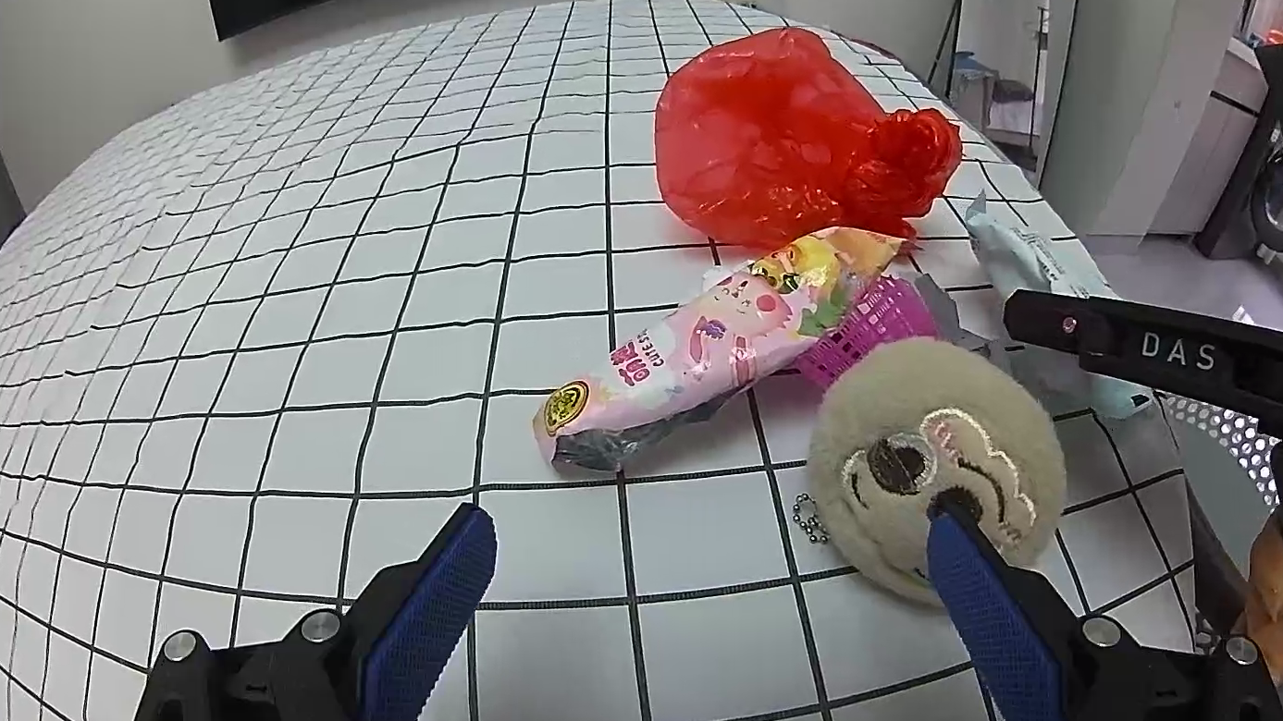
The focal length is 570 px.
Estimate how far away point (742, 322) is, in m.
0.165
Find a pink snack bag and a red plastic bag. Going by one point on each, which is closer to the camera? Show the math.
Pink snack bag: pixel (771, 309), depth ≈ 16.7 cm
Red plastic bag: pixel (771, 146), depth ≈ 22.2 cm
Depths: 16.7 < 22.2
Closer to the camera: pink snack bag
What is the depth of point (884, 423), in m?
0.122
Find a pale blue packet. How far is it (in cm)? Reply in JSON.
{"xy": [1017, 259], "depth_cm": 18.3}
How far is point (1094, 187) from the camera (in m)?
1.390
